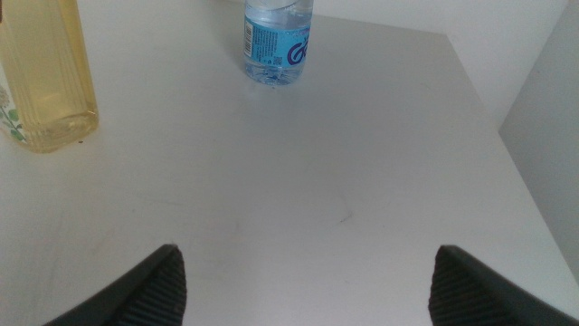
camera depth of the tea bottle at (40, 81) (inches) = 11.2
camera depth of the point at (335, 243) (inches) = 10.9
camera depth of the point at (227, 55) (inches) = 18.6
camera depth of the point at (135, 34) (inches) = 19.2
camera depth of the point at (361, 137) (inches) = 15.0
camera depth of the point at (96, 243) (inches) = 9.9
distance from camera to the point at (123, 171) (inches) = 12.0
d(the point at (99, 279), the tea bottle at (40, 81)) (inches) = 5.8
